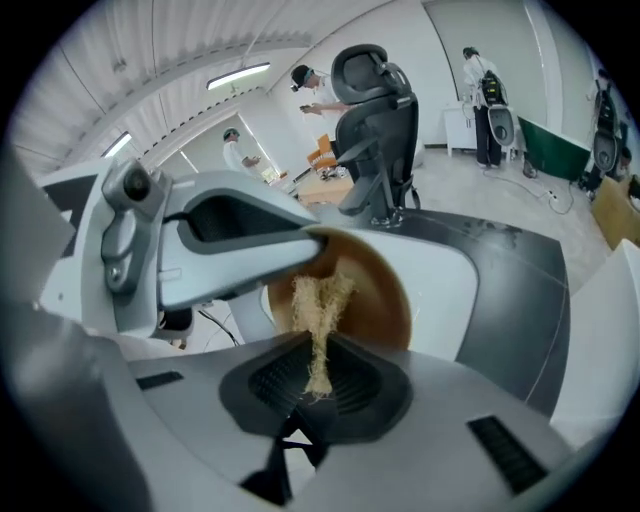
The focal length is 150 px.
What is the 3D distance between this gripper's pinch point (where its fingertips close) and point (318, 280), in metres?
0.037

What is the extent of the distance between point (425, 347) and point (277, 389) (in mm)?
197

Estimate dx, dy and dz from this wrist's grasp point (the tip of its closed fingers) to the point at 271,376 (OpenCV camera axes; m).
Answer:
(-0.018, 0.007, -0.045)

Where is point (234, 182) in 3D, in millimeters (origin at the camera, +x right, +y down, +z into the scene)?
(-62, -53, 91)

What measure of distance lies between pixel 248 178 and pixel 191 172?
413.2 centimetres

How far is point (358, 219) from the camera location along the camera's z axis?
399mm

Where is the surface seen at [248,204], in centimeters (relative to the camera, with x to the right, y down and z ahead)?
(-4.8, -3.5, 9.0)

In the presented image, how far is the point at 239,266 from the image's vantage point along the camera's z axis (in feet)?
0.239

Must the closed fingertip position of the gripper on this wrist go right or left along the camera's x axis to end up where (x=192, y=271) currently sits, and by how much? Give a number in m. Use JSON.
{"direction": "left", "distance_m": 0.061}

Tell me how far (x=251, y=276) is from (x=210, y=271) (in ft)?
0.073

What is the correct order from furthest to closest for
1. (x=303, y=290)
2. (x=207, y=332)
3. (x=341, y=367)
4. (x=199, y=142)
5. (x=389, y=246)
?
(x=199, y=142)
(x=207, y=332)
(x=389, y=246)
(x=303, y=290)
(x=341, y=367)

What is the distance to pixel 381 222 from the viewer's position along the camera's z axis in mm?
336

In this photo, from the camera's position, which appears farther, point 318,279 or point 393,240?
point 393,240

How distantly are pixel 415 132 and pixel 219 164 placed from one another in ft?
13.054

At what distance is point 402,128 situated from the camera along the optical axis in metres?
0.456

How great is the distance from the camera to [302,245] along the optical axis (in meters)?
0.088

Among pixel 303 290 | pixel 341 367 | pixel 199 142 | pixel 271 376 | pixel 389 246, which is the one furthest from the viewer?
pixel 199 142

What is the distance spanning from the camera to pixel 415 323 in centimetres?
19.0

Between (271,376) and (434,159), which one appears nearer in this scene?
(271,376)

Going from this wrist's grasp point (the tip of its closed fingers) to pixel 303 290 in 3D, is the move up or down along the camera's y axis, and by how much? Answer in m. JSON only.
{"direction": "up", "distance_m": 0.028}

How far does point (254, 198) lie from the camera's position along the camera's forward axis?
91mm

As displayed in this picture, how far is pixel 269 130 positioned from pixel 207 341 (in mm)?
4742

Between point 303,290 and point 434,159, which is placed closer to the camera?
point 303,290

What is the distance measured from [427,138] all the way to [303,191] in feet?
8.357

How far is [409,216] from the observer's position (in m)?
0.315

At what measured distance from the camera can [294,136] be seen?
3.540 meters

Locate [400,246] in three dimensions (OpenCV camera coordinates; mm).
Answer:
(160, -23, 287)
